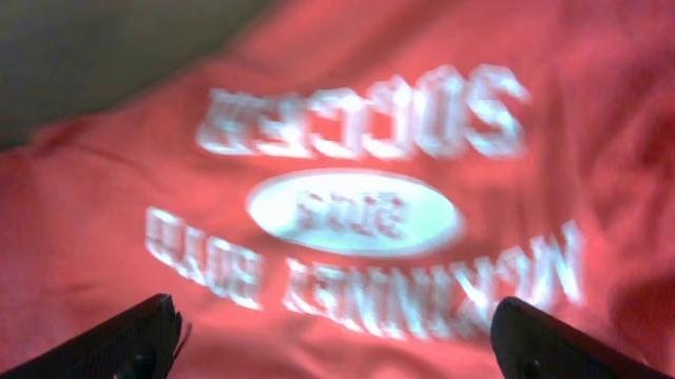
Right now, the red T-shirt at (348, 158) is 16 cm from the gripper tips.
